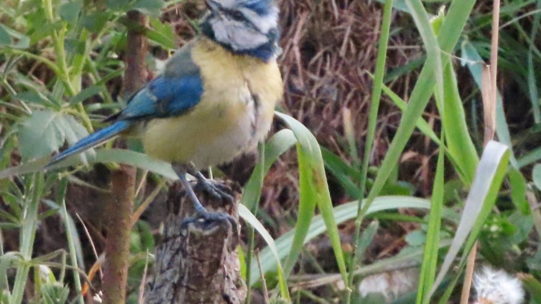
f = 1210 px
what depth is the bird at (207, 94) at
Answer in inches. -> 16.5in
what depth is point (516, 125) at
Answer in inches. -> 22.5in
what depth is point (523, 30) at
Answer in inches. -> 22.0in
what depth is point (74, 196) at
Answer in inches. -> 21.7in
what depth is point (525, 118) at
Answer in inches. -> 22.5in
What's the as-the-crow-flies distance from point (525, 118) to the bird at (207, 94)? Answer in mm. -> 212mm
